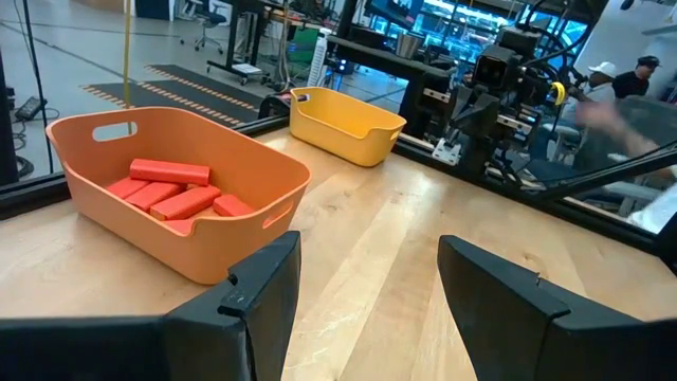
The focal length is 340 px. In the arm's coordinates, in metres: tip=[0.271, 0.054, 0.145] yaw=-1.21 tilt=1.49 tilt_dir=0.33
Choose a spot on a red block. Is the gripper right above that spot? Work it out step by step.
Red block: at (146, 169)
Where the gripper would land: below the picture
Gap right in the picture ≈ -0.188 m
Gap up in the picture ≈ 0.241 m
Picture right, in the arm's axes = (cos(yaw), sin(yaw)) = (cos(-1.21), sin(-1.21)) = (0.353, -0.936)
Picture up, in the arm's axes = (-sin(yaw), cos(yaw)) = (0.936, 0.353)
Move = gap right × picture right + gap up × picture up = -0.188 × (0.353, -0.936) + 0.241 × (0.936, 0.353) = (0.159, 0.261) m
New position = tip + move = (0.271, 0.054) + (0.159, 0.261) = (0.430, 0.315) m
Length of the move = √(0.159² + 0.261²) = 0.306 m
Lined up (within 0.02 m)? 0.306 ≥ 0.02, so no
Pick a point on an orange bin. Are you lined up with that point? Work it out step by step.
Orange bin: at (257, 174)
Where the gripper would land: below the picture
Gap right in the picture ≈ -0.078 m
Gap up in the picture ≈ 0.256 m
Picture right, in the arm's axes = (cos(yaw), sin(yaw)) = (cos(-1.21), sin(-1.21)) = (0.353, -0.936)
Picture up, in the arm's axes = (-sin(yaw), cos(yaw)) = (0.936, 0.353)
Move = gap right × picture right + gap up × picture up = -0.078 × (0.353, -0.936) + 0.256 × (0.936, 0.353) = (0.212, 0.163) m
New position = tip + move = (0.271, 0.054) + (0.212, 0.163) = (0.483, 0.217) m
Length of the move = √(0.212² + 0.163²) = 0.267 m
Lined up (within 0.02 m)? 0.267 ≥ 0.02, so no
